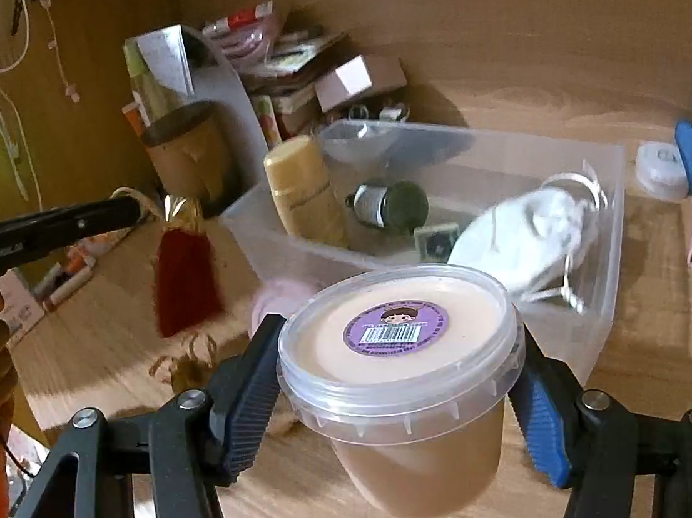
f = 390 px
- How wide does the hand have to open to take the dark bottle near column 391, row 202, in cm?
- To grasp the dark bottle near column 391, row 202, the gripper must open about 3.5 cm.
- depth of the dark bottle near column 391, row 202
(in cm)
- The range from the camera to the dark bottle near column 391, row 202 is 28.6 cm.
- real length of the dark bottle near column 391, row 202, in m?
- In real life, the dark bottle near column 391, row 202 is about 0.063 m long.
